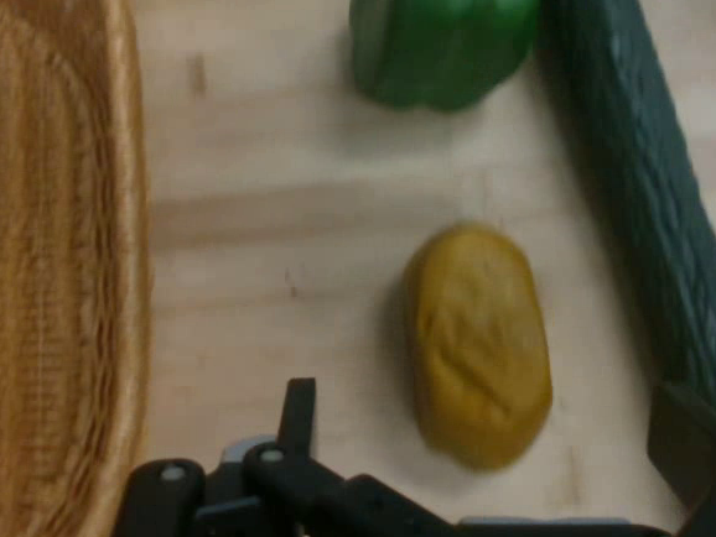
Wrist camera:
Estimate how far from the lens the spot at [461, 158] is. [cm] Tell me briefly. Approximately 33.0 centimetres.
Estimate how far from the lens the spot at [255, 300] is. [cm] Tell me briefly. Approximately 32.7 centimetres.
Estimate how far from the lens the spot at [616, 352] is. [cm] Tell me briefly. Approximately 30.7 centimetres.
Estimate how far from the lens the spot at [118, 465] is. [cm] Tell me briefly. Approximately 25.5 centimetres.
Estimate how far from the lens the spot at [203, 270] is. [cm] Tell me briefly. Approximately 33.2 centimetres.
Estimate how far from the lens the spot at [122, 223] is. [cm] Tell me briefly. Approximately 26.5 centimetres.
